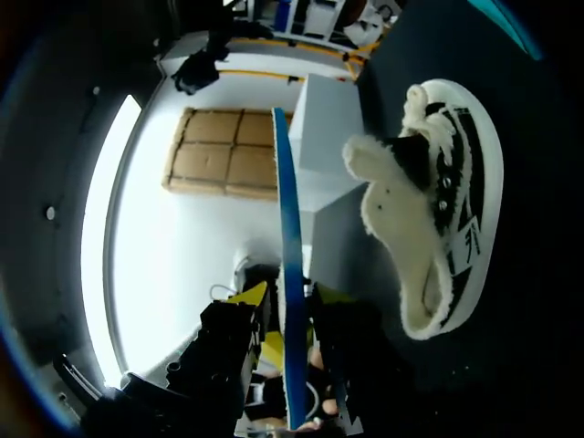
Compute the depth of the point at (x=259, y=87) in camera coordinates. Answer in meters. approximately 1.680 meters
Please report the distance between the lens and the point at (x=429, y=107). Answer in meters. approximately 0.124 meters
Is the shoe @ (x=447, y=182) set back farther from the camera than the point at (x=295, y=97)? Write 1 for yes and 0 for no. 0
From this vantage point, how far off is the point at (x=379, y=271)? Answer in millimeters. approximately 284 millimeters
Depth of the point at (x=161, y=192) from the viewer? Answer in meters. approximately 1.437 meters
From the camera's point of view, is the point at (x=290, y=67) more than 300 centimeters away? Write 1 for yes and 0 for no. 0
